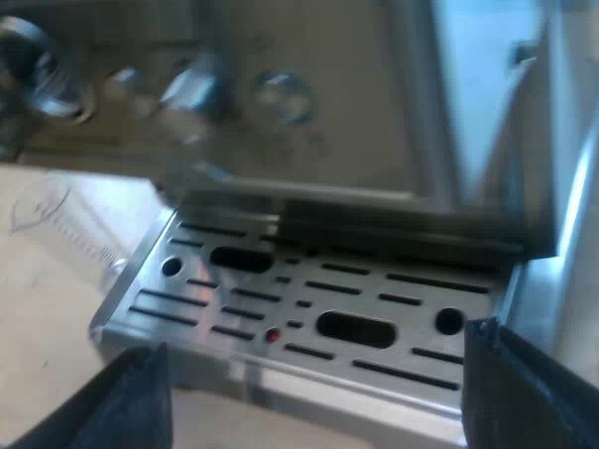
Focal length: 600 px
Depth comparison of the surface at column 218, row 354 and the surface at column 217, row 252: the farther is the surface at column 217, row 252.
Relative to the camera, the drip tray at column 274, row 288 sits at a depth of 16.9 inches.
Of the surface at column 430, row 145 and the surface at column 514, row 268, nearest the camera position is the surface at column 430, row 145.
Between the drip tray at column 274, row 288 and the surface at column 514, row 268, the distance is 6.4 inches.
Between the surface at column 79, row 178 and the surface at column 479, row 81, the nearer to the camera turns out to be the surface at column 479, row 81.
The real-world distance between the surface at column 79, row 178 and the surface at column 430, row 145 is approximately 23.2 inches.
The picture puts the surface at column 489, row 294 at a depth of 14.6 inches.
